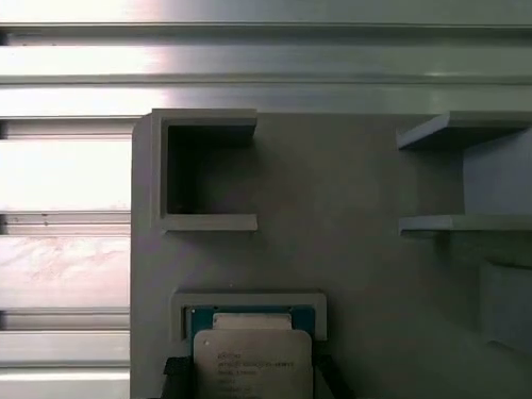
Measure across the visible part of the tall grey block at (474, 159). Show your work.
True size ≈ 3.8 cm
Edges: (474, 112), (475, 230)
Size in the image = √((475 - 474)² + (230 - 112)²) = 118 px
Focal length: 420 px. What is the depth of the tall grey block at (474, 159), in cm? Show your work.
Depth = focal length × true size / size in the image = 420 × 3.8 / 118 = 13.5 cm
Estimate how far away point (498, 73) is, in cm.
18.0
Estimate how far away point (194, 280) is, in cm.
16.7
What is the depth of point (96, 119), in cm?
17.7
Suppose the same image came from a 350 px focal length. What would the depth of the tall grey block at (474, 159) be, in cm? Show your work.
Depth = focal length × true size / size in the image = 350 × 3.8 / 118 = 11.3 cm
